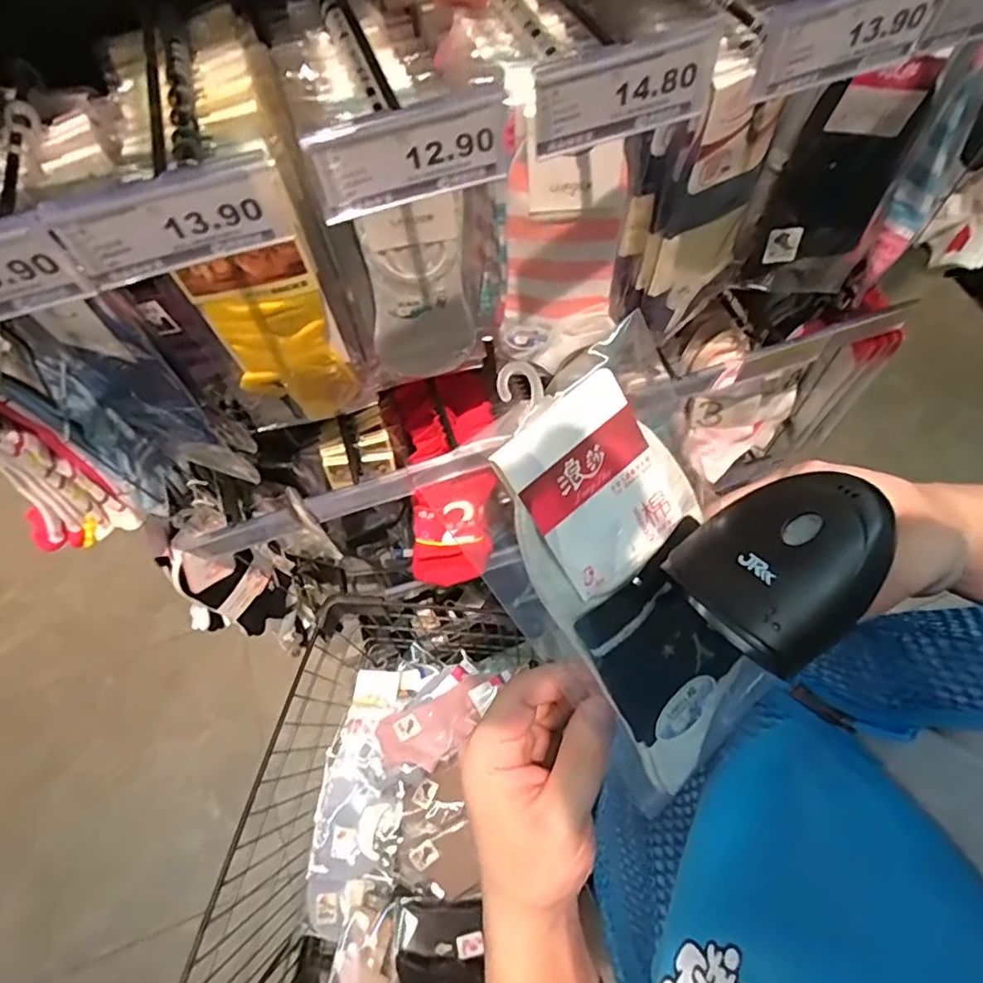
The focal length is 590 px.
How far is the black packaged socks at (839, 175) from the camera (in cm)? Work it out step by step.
Opposite edges: (902, 64), (787, 295)
Real size ≈ 21.6 cm
Apparent size = √((902 − 787)² + (295 − 64)²) = 258 px
Depth = focal length × real size / apparent size = 590 × 21.6 / 258 = 49.4 cm
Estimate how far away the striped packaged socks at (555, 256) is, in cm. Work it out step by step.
Opposite edges: (568, 156), (553, 373)
Real size ≈ 17.2 cm
Apparent size = √((568 − 553)² + (373 − 156)²) = 218 px
Depth = focal length × real size / apparent size = 590 × 17.2 / 218 = 46.6 cm
